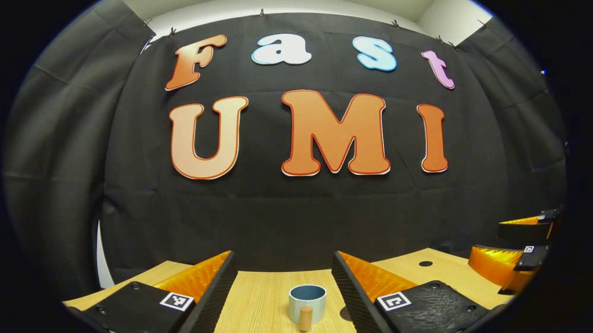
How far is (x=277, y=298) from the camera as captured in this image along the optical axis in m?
0.393

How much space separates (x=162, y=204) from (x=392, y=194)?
83.4 cm

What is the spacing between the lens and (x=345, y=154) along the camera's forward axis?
23.74 inches

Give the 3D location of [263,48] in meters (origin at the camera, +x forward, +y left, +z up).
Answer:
(0.600, 0.118, 0.529)

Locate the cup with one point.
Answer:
[309, 300]

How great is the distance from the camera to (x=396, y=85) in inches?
24.45

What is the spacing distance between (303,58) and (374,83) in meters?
0.292

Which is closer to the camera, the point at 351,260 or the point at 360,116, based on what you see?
the point at 351,260

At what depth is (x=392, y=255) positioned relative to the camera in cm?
60.4

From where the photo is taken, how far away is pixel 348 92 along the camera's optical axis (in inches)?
24.40

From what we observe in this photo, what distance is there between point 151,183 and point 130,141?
0.767ft

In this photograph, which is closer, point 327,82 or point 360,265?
point 360,265

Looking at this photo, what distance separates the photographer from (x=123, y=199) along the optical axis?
0.529 m

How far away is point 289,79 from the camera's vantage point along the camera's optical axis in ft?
1.989

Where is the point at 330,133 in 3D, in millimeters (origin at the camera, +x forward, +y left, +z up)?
(608, -112, 125)

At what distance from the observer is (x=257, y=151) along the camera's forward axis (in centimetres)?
59.1

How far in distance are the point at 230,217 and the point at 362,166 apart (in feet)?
1.562

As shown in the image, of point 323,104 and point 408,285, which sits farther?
point 323,104
